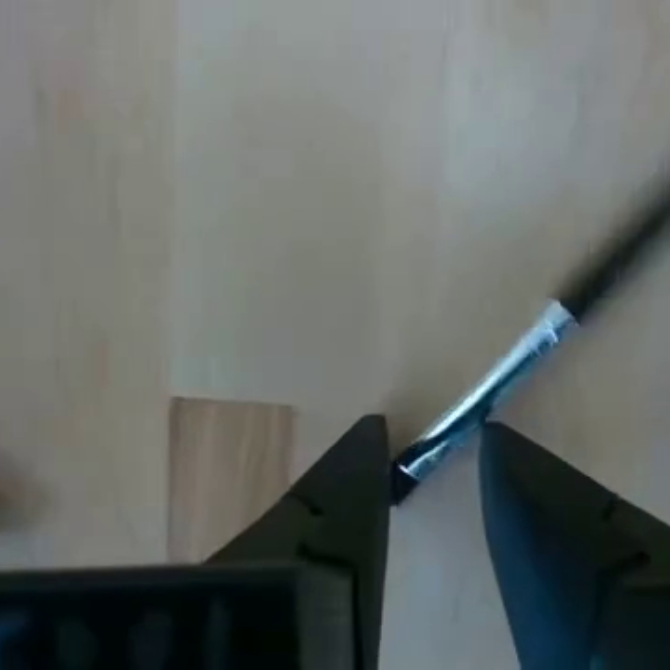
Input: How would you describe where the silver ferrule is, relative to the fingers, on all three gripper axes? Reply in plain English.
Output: 0.1 inches right, 0.2 inches up and 0.0 inches back, relative to the hand.
